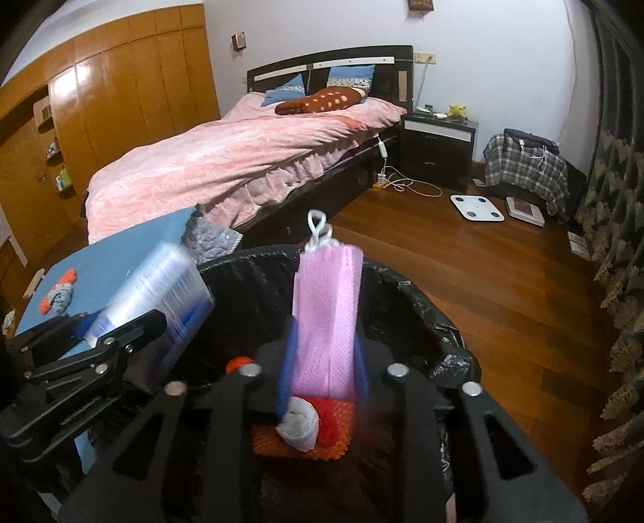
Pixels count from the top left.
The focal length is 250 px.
Is it the spot at (281,442) or the spot at (507,103) that's farther from the camera?
=> The spot at (507,103).
Depth of the spot at (465,264) from the viewer, in cm?
=> 94.0 cm.
Which one is deeper in the image, the spot at (403,114) or the spot at (216,328)?
=> The spot at (403,114).
Is the distance from the camera to the spot at (482,180) smaller than the distance from the camera to the spot at (525,279)? True or false?
=> False.
